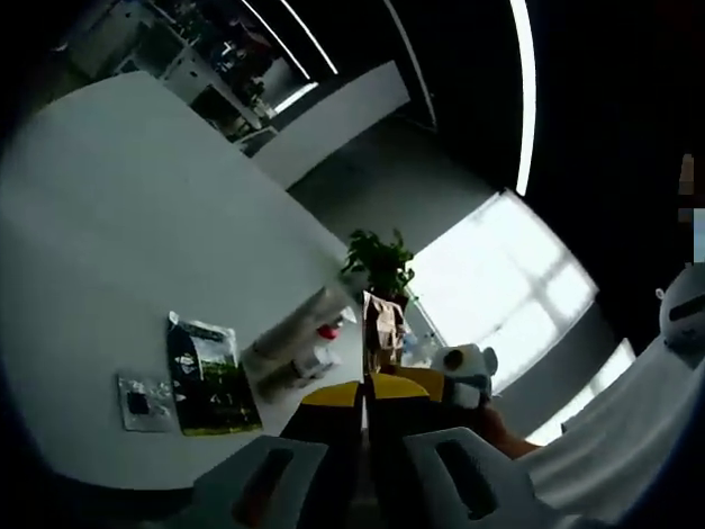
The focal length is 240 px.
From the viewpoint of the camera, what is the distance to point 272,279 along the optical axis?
0.561 m

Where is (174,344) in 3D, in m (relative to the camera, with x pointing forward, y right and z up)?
(0.220, -0.219, -0.099)

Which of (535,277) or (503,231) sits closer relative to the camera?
(535,277)

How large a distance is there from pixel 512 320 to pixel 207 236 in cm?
248.7

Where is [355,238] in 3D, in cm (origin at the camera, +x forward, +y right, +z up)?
(116.0, 1.6, 12.9)

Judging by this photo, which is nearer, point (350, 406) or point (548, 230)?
point (350, 406)

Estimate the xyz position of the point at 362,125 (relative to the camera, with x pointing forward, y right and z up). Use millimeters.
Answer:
(2787, 131, 1848)

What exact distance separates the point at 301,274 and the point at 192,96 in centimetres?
203.9

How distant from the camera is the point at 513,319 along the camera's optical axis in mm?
1929

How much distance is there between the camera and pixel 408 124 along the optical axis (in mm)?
3377

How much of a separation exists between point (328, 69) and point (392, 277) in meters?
5.393

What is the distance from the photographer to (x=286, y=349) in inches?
12.41

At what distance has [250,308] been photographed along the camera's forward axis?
41.5 centimetres

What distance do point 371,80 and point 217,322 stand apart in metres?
3.121

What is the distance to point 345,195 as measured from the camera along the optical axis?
10.918 ft

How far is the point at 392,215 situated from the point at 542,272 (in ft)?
6.320

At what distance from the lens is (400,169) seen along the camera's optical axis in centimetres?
311.7

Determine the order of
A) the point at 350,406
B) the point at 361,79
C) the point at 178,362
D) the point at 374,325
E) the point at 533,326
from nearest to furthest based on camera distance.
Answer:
the point at 350,406 → the point at 374,325 → the point at 178,362 → the point at 533,326 → the point at 361,79

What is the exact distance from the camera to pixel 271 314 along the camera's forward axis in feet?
1.524

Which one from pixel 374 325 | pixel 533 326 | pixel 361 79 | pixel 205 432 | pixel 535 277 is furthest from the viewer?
pixel 361 79

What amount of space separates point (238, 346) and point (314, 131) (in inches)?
113.80

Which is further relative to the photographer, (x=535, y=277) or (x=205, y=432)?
(x=535, y=277)

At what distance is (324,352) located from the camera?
0.295 metres
